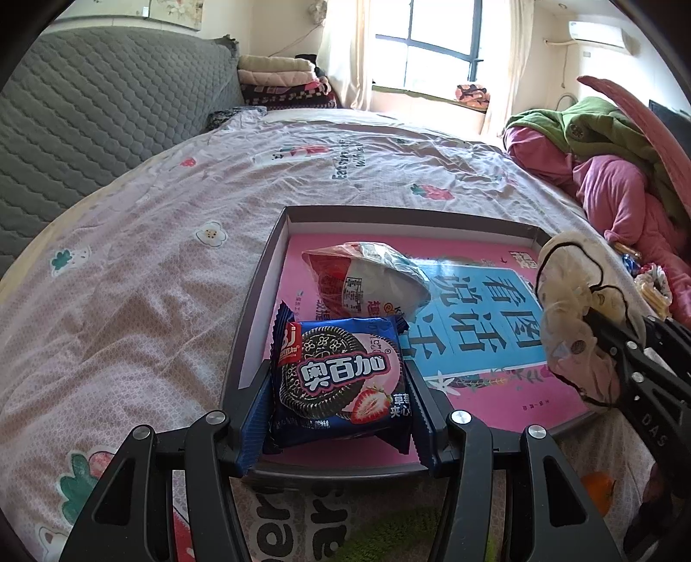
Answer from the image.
- What is the depth value of the spot at (310,135)? Tell me briefly.
- It's 22.8 inches away.
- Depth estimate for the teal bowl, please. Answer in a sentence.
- I'd need a view that shows the teal bowl, and this one doesn't.
- Point to the shallow box, then give the depth in inches.
- (255,298), 6.2 inches
- Give a pixel on a lilac flowered sheet, and its distance along the optical axis in inches.
- (151,267), 7.8 inches
- closest to cam between the spot at (310,238) and the spot at (293,122)? Tell me briefly.
- The spot at (310,238), by the look of it.
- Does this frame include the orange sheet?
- no
- How far back from the lens is the blue cookie packet? Tell me briefly.
- That's 3.9 inches.
